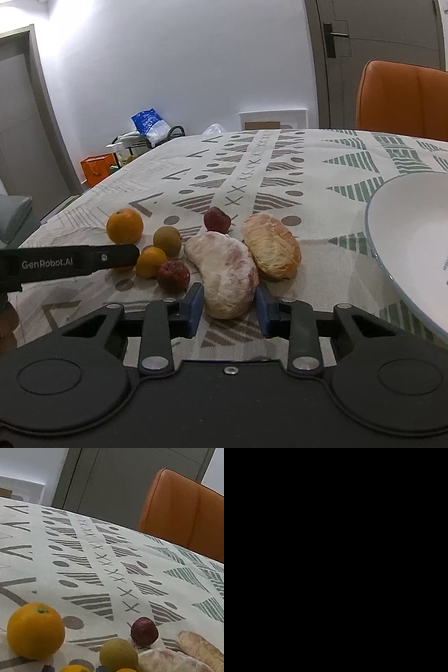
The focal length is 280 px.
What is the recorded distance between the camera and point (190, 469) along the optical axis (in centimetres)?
173.5

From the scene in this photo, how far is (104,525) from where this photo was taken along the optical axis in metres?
0.50

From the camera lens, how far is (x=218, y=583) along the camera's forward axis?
0.45 metres

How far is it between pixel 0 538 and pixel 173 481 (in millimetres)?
617

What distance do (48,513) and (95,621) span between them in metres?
0.27

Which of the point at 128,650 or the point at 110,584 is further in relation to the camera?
the point at 110,584

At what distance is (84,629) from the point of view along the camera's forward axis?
8.58 inches

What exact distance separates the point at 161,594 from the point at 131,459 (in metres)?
1.47

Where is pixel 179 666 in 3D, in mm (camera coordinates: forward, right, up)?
(197, 54, -79)

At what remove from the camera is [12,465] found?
149.4cm

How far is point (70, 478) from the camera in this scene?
1.61 metres

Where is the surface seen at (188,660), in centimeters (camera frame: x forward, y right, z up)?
(20.2, 6.2, -7.6)

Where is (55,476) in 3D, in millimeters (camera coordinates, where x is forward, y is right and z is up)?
(1584, -325, 511)

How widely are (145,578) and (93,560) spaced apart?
7.0 centimetres

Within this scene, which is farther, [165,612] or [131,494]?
[131,494]

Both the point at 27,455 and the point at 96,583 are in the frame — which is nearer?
the point at 96,583

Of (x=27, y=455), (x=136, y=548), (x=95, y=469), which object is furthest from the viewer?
(x=95, y=469)

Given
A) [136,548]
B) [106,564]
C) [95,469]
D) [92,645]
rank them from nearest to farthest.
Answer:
[92,645], [106,564], [136,548], [95,469]

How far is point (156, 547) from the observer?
1.629ft

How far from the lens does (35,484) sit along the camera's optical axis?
155.6cm

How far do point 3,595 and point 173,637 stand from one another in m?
0.16

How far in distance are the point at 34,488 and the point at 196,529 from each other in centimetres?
105.1

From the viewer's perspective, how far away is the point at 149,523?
0.72 meters
